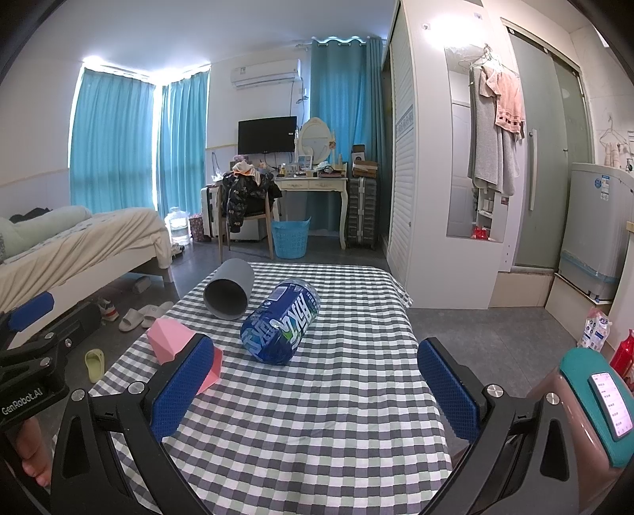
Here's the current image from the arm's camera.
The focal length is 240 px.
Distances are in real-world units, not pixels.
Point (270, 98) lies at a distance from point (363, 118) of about 1.14 m.
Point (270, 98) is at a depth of 2.42 m.
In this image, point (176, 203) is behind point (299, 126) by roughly 0.68 m.
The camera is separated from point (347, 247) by 2.48 m.
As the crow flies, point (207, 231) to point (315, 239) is 1.32 m.
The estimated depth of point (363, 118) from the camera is 2.35 m.
